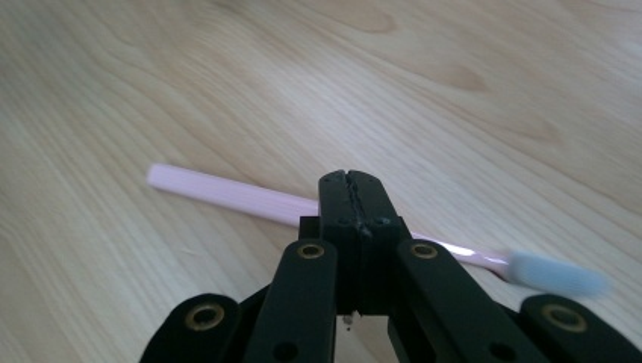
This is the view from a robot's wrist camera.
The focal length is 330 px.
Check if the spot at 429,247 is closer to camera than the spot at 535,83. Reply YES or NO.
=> YES
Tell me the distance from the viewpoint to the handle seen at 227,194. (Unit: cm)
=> 15.3
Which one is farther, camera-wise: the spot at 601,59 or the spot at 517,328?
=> spot at 601,59
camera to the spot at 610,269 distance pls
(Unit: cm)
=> 11.9
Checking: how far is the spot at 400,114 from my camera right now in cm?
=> 14.6
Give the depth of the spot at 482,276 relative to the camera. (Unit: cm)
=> 12.6
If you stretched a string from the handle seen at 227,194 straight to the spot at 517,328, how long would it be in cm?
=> 12.8
